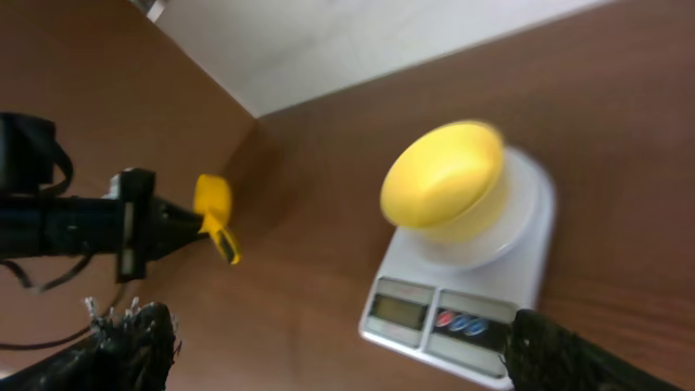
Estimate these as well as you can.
### Which way — right or left — should the gripper move to back off from the pale yellow bowl at [445, 190]?
[A] left
[B] right
A

### In terms of horizontal position, is the gripper to the right of the white scale at [447, 294]?
[A] Yes
[B] No
B

### The white scale at [447, 294] remains still. In the picture, must the pale yellow bowl at [445, 190] travel down or up to get to it?
[A] up
[B] down
B

